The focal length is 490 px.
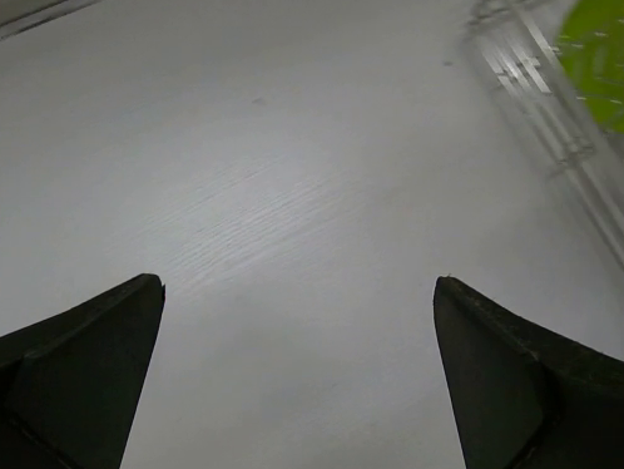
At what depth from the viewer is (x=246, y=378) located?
43.9cm

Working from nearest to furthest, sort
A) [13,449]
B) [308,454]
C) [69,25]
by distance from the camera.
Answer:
[13,449], [308,454], [69,25]

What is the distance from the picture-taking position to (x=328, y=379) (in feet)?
1.467

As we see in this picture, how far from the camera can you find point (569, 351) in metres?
0.087

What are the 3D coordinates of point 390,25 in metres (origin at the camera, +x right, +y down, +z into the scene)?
(0.083, -0.222, 0.520)

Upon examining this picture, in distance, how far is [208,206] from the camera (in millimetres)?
463

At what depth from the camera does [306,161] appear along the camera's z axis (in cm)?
48.2

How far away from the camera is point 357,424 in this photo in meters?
0.443

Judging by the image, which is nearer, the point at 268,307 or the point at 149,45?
the point at 268,307

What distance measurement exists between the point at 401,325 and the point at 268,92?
0.262m

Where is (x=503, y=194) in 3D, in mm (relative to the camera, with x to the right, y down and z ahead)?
(195, -40, 499)

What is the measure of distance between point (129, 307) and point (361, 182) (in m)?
0.376

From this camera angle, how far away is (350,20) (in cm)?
51.5

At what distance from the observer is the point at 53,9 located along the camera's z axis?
48.1 cm

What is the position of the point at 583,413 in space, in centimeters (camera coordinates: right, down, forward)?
(3.7, 2.5, 6.7)

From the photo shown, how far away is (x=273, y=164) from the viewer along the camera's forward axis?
0.477 m

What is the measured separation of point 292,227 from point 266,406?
16.4 cm

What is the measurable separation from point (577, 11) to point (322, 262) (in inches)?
13.71

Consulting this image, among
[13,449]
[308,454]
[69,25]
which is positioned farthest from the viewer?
[69,25]

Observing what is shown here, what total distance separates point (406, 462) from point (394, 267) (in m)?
0.176

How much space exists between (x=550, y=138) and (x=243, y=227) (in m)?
0.335

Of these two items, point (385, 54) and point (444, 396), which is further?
point (385, 54)
